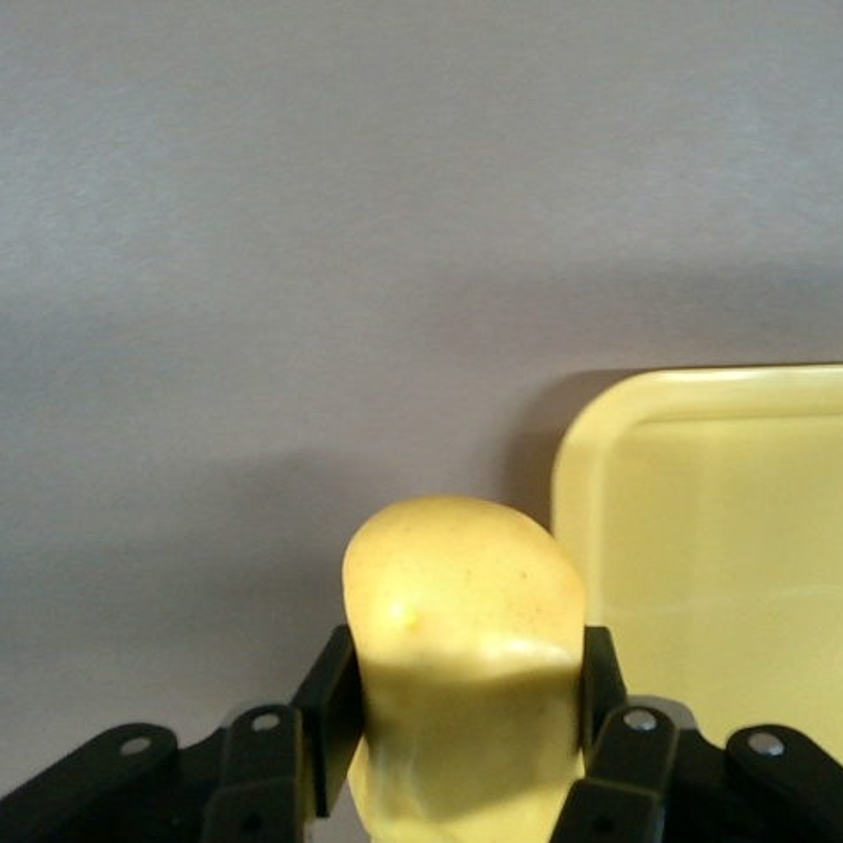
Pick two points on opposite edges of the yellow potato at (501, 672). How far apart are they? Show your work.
Actual size ≈ 4.1 cm
Endpoints: (362, 672), (578, 672)
Size in the image = 578 - 362 = 216 px
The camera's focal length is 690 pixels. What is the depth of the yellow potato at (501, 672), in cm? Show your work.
Depth = focal length × actual size / size in the image = 690 × 4.1 / 216 = 13.1 cm
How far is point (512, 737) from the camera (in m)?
0.127
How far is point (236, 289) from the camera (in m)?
0.210
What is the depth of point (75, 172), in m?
0.196
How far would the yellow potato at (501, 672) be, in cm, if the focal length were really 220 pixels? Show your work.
Depth = focal length × actual size / size in the image = 220 × 4.1 / 216 = 4.2 cm
